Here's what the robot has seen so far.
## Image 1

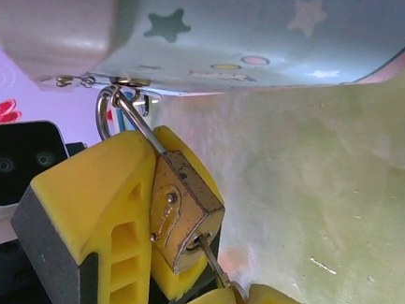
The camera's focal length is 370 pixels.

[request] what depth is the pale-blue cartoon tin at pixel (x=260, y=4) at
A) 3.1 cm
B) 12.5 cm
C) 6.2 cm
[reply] C) 6.2 cm
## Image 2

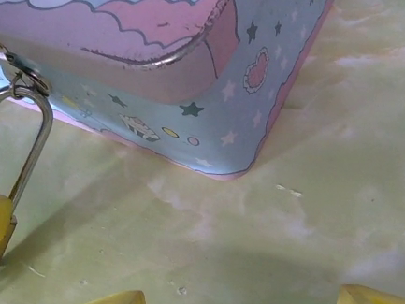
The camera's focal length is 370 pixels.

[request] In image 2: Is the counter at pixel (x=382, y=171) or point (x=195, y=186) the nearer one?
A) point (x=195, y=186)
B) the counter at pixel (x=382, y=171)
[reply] B) the counter at pixel (x=382, y=171)
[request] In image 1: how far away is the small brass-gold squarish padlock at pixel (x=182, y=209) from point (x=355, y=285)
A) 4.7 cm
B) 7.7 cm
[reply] B) 7.7 cm
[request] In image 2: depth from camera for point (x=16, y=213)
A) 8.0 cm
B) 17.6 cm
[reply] B) 17.6 cm
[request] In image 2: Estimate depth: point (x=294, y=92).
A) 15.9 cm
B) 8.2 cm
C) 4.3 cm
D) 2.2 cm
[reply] A) 15.9 cm
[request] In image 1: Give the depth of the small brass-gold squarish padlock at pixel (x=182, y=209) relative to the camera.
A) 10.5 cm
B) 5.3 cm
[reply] A) 10.5 cm
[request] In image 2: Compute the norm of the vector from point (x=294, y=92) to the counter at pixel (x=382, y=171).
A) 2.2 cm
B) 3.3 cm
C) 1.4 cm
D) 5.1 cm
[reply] D) 5.1 cm
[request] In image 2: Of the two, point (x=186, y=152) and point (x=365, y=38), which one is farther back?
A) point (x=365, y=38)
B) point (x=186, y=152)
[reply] A) point (x=365, y=38)
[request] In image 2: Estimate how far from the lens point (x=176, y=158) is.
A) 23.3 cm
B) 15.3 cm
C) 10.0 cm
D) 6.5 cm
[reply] B) 15.3 cm
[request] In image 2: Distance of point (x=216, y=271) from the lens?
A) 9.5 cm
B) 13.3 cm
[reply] B) 13.3 cm
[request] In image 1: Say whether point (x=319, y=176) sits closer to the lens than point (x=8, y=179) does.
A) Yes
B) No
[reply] A) Yes
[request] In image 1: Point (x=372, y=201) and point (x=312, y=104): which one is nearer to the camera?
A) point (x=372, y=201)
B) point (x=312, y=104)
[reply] A) point (x=372, y=201)
